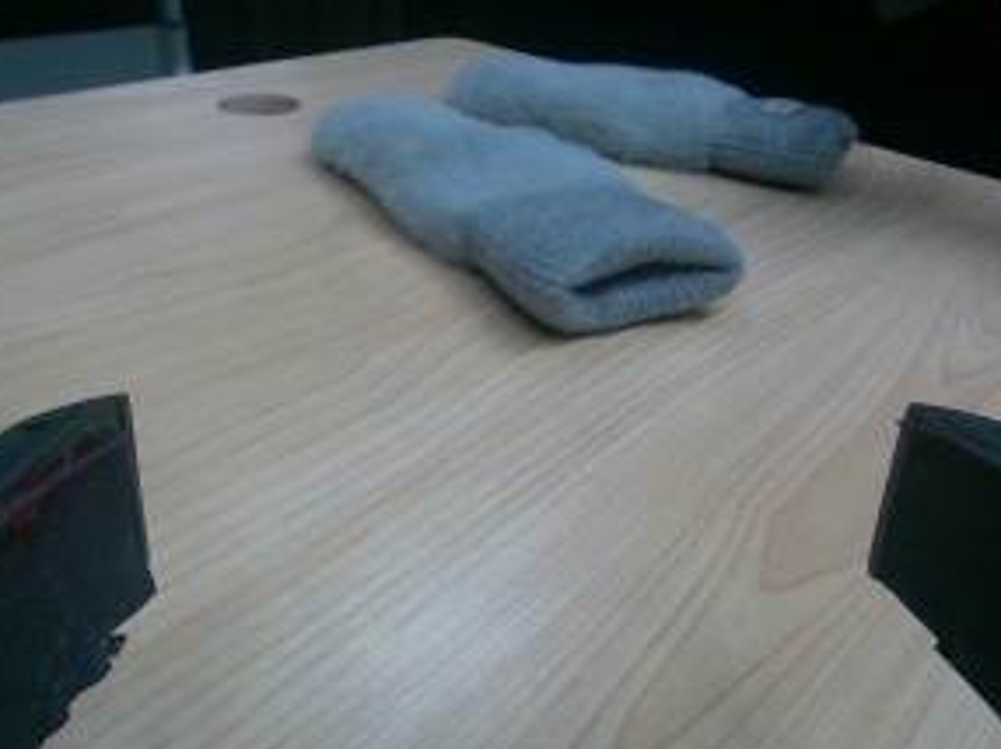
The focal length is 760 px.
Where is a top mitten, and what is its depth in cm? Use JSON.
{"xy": [663, 117], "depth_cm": 39.3}
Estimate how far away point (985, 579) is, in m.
0.077
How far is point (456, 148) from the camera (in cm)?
31.7
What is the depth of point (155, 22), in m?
1.257
